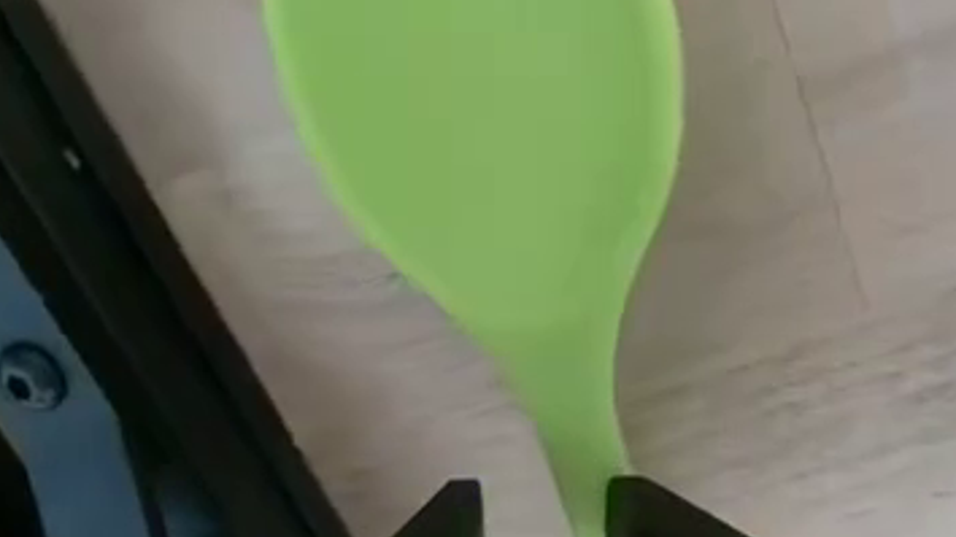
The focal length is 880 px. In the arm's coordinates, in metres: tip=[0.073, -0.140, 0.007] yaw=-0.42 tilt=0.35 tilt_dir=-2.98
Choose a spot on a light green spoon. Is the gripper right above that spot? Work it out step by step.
Light green spoon: pixel (471, 22)
Going straight down, the gripper lands at: (552, 470)
Gap right in the picture ≈ -0.010 m
Gap up in the picture ≈ 0.057 m
Picture right, in the arm's axes = (cos(yaw), sin(yaw)) = (cos(-0.42), sin(-0.42)) = (0.913, -0.408)
Picture up, in the arm's axes = (-sin(yaw), cos(yaw)) = (0.408, 0.913)
Move = gap right × picture right + gap up × picture up = -0.010 × (0.913, -0.408) + 0.057 × (0.408, 0.913) = (0.014, 0.056) m
Goal = tip + move = (0.073, -0.140) + (0.014, 0.056) = (0.087, -0.084) m
Distance to move = √(0.014² + 0.056²) = 0.058 m
Lined up (within 0.02 m)? 0.058 ≥ 0.02, so no
